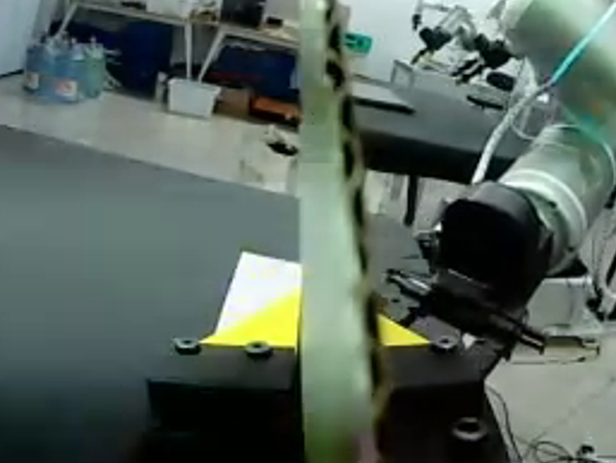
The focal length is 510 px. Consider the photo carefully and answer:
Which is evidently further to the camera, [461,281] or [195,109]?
[195,109]

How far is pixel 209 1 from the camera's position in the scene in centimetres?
421.8

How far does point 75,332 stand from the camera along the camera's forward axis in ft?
1.161

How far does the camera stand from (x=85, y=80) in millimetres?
3447

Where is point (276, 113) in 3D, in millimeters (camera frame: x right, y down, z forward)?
(-268, -998, 4235)

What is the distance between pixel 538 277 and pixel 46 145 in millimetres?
649

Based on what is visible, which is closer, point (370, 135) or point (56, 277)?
point (56, 277)

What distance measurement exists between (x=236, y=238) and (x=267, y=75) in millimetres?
3964

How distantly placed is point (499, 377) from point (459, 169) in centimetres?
83.3

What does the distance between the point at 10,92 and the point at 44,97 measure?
0.311 metres

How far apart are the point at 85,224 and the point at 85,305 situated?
0.144 m

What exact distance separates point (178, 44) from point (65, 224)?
4.118m

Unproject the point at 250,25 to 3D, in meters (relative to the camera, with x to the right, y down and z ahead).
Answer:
(-0.514, -1.782, 4.135)

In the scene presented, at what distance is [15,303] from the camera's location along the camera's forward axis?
0.355 m

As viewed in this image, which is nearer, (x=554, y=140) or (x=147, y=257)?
(x=554, y=140)

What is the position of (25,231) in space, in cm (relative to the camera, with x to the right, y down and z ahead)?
(-28.0, 1.4, 45.2)

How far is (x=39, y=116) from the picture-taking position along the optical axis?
3007 mm

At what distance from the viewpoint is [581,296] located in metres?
1.745

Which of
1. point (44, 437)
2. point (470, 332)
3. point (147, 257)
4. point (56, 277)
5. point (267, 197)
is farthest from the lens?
point (267, 197)

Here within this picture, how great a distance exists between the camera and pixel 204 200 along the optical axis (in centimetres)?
64.2

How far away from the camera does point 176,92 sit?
3.904 meters

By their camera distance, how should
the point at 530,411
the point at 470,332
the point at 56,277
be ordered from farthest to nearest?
the point at 530,411
the point at 56,277
the point at 470,332

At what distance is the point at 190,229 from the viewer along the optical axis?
21.96 inches
